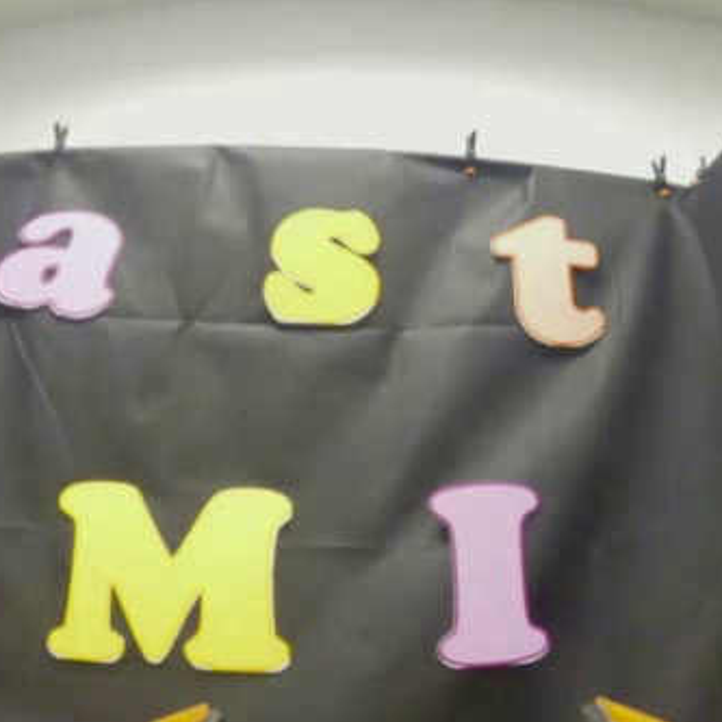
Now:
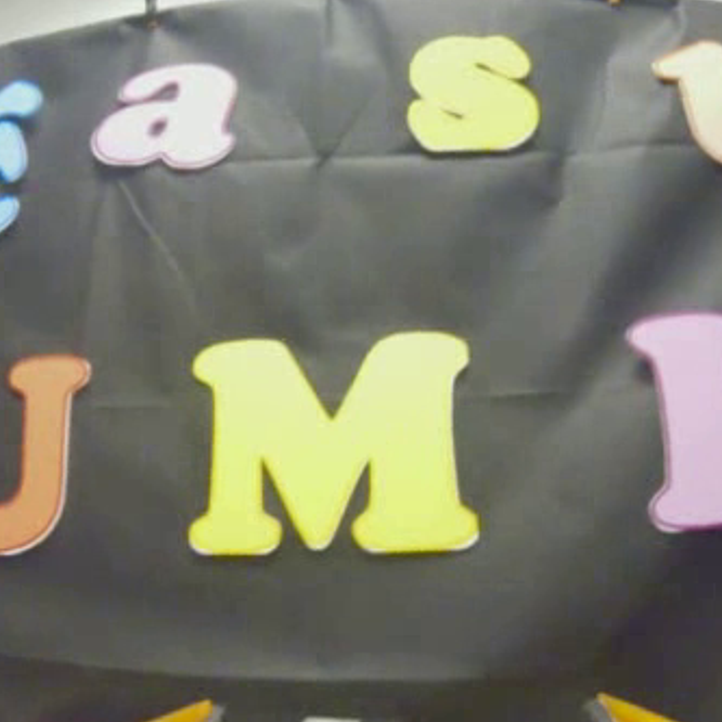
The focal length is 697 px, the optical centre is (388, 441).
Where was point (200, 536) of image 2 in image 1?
[56, 642]
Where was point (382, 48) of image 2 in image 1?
[252, 215]
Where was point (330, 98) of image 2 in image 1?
[201, 262]
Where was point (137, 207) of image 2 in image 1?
[23, 346]
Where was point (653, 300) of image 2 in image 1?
[458, 469]
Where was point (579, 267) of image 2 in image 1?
[397, 437]
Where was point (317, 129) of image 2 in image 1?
[185, 291]
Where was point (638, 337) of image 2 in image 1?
[438, 503]
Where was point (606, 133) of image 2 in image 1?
[438, 310]
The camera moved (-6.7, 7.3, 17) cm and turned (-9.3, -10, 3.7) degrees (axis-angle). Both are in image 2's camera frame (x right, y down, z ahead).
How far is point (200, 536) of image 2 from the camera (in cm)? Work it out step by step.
In image 1: (56, 642)
Lens distortion: too large to triangulate
Estimated depth: about 83.8 cm
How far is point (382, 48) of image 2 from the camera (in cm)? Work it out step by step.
In image 1: (252, 215)
Lens distortion: too large to triangulate
Estimated depth: about 99.1 cm
